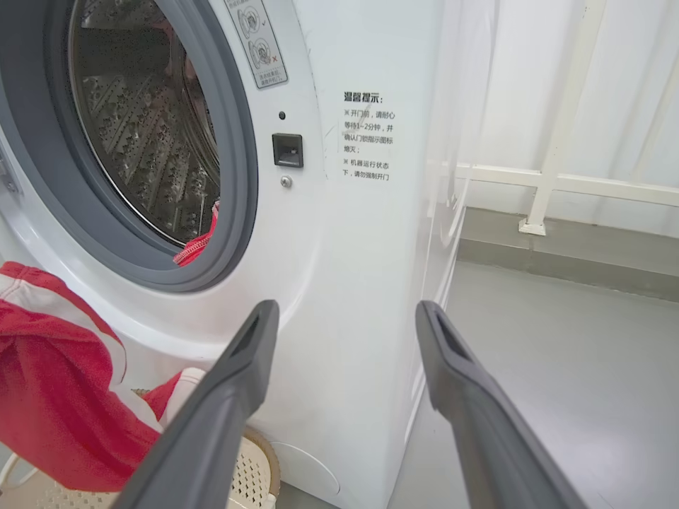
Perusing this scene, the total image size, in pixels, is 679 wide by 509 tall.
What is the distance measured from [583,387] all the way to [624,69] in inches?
28.55

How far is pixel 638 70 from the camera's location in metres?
0.773

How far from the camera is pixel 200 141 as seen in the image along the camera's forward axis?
64.8 cm

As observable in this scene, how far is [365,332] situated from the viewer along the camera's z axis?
0.257 metres

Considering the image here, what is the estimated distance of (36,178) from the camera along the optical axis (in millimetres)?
375

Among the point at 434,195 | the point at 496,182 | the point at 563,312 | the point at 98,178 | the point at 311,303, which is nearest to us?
the point at 434,195

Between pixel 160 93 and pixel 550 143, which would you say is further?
pixel 550 143

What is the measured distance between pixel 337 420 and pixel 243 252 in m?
0.180

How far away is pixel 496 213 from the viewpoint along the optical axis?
109.3 cm

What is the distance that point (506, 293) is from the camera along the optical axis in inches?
34.24

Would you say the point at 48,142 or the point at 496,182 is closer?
the point at 48,142

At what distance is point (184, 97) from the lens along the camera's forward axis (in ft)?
2.017

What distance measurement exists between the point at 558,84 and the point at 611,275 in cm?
50.1

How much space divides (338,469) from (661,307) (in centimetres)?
88.2

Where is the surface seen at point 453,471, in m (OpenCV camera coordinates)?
(0.157, 0.302, 0.479)

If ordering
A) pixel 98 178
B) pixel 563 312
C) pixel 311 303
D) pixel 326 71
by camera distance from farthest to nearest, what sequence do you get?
pixel 563 312
pixel 98 178
pixel 311 303
pixel 326 71

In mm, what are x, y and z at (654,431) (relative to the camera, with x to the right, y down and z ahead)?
(495, 279, 528)

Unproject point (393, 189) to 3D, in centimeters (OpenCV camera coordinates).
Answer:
(3.0, -3.6, 19.5)

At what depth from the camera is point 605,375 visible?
0.632 metres

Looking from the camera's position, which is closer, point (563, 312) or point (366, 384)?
point (366, 384)

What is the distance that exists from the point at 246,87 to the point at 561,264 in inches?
37.75

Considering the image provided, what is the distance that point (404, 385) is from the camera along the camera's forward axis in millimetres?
300

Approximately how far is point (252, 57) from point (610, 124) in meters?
0.987
